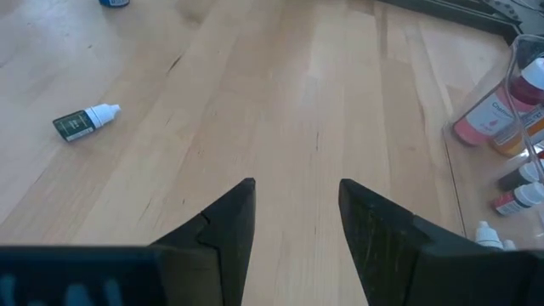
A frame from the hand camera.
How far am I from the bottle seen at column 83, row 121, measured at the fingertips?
19.7 centimeters.

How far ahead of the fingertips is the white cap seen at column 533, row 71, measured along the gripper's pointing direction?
About 13.9 centimeters.

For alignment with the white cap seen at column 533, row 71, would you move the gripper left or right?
Right, I think.

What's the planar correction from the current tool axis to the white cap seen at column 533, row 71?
Move the gripper 20.6 centimeters right and 3.9 centimeters up.

